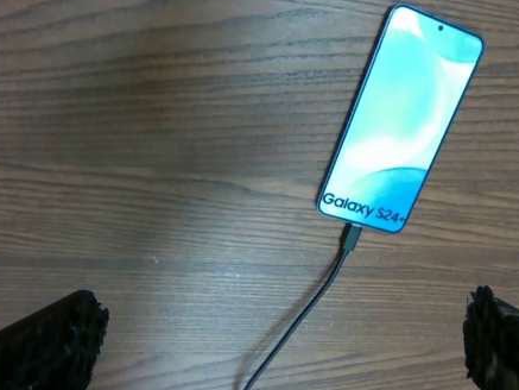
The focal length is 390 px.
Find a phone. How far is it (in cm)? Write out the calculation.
Pixel: (426, 55)
Edges: (353, 222), (441, 20)
Span in the image = √((441 - 353)² + (222 - 20)²) = 220 px
Physical span ≈ 16.1 cm
Depth = focal length · physical span / span in the image = 390 · 16.1 / 220 = 28.5 cm
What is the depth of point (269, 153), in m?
0.288
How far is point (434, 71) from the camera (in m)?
0.278
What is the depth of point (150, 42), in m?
0.253
